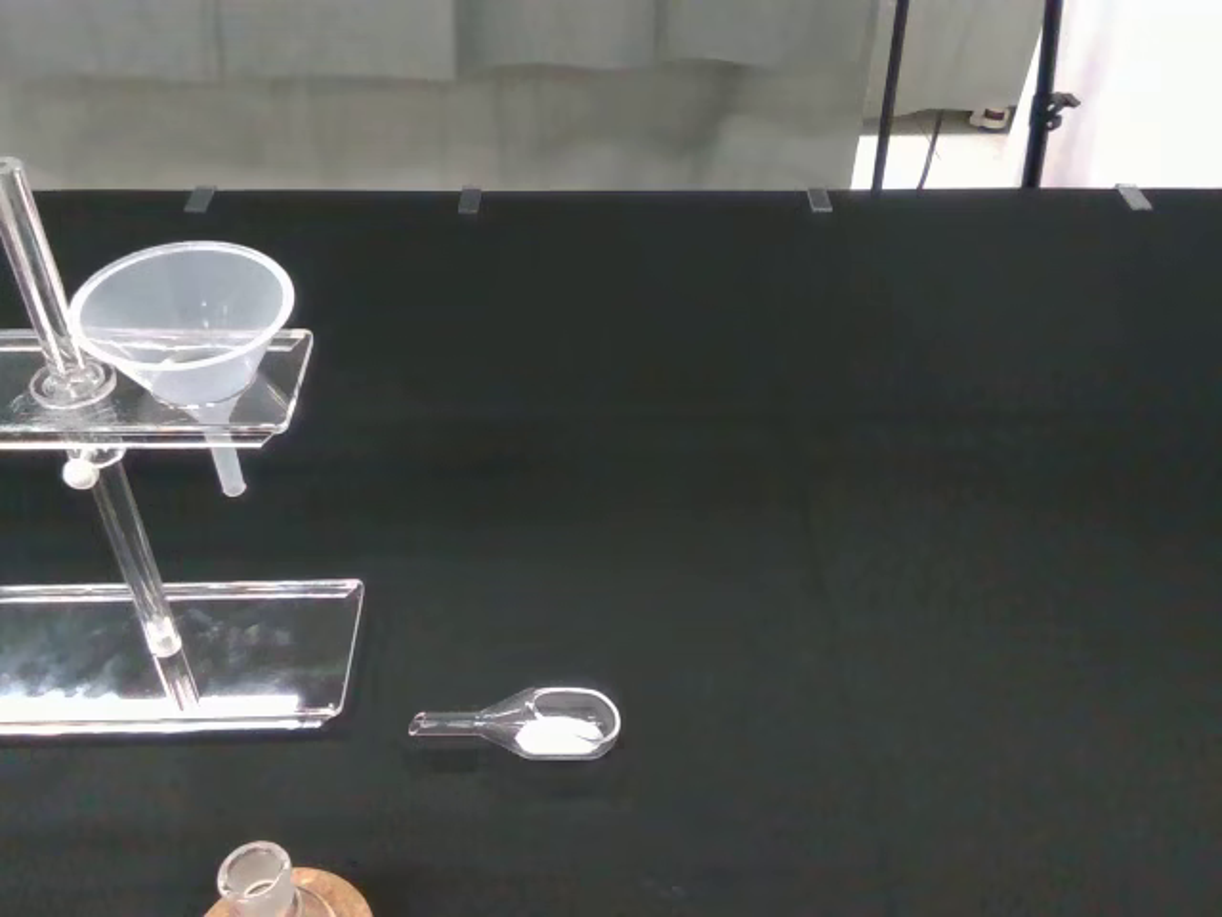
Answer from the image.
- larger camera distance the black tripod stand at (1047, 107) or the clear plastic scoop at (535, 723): The black tripod stand.
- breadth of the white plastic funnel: 8.1 centimeters.
